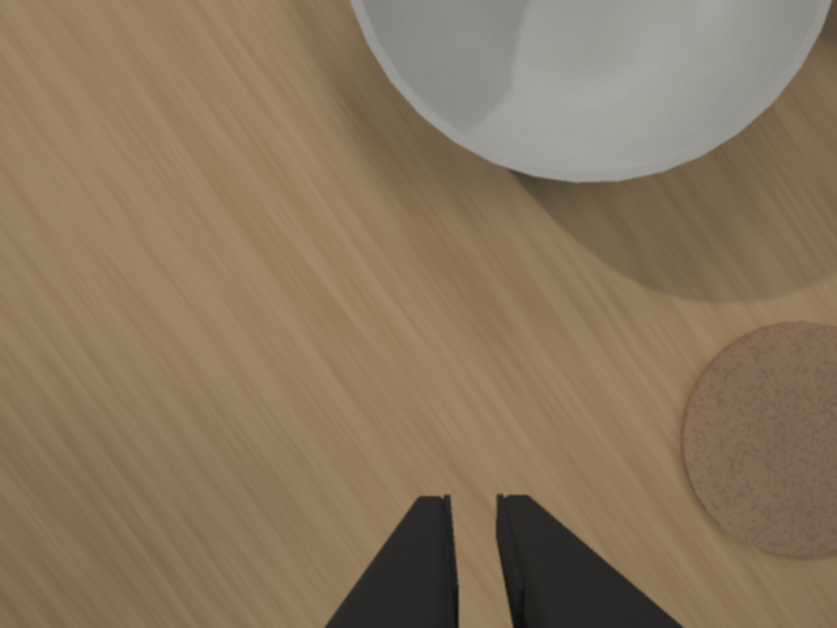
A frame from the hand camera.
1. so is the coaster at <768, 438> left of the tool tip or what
no
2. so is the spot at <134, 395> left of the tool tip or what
yes
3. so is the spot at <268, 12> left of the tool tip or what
yes
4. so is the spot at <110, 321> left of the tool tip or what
yes
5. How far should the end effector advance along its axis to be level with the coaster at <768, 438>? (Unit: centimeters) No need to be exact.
11 centimeters in the pointing direction.
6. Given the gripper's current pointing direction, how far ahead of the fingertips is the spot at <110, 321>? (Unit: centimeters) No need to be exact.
About 12 centimeters, forward only.
